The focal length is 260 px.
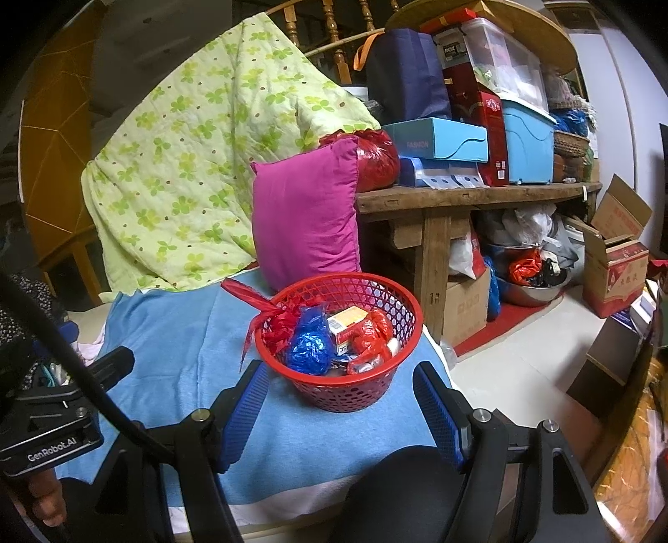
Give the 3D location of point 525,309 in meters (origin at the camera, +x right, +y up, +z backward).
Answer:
(0.958, -0.073, -1.062)

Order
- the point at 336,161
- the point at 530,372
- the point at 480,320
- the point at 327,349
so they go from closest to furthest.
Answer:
1. the point at 327,349
2. the point at 336,161
3. the point at 530,372
4. the point at 480,320

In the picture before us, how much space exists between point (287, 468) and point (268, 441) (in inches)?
2.01

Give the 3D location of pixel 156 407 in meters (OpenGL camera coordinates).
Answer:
(-0.373, -0.231, -0.394)

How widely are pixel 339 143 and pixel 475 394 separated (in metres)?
0.886

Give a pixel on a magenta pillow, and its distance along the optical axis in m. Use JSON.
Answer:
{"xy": [309, 217], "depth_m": 0.488}

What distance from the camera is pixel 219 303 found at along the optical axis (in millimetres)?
737

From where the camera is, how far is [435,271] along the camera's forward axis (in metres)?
0.700

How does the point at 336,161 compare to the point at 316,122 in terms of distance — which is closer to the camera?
the point at 336,161

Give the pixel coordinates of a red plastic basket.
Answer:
[358, 391]

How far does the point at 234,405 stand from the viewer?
0.093 m

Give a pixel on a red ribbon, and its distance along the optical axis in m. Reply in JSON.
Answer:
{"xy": [250, 297], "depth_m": 0.381}

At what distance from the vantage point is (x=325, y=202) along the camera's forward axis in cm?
45.8

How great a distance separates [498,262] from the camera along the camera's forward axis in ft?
3.583

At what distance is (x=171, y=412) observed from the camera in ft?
1.249

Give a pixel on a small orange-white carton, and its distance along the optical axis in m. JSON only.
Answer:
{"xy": [348, 324], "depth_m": 0.415}

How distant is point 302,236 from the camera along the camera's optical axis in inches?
20.03

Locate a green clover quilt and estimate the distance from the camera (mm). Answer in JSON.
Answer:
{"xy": [200, 159], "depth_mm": 969}

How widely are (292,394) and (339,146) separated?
44.5 cm

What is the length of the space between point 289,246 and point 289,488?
1.523ft

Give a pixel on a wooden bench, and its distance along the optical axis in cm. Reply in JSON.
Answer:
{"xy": [471, 196], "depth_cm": 59.6}

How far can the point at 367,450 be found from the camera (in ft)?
1.095

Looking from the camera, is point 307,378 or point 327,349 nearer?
point 307,378
